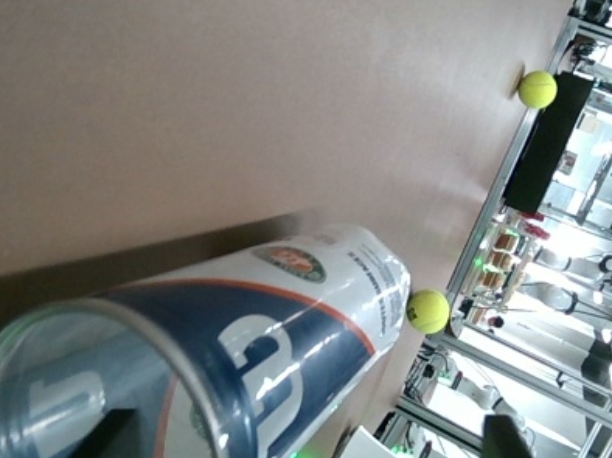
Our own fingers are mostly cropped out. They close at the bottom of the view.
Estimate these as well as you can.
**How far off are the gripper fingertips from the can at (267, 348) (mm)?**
About 30 millimeters.

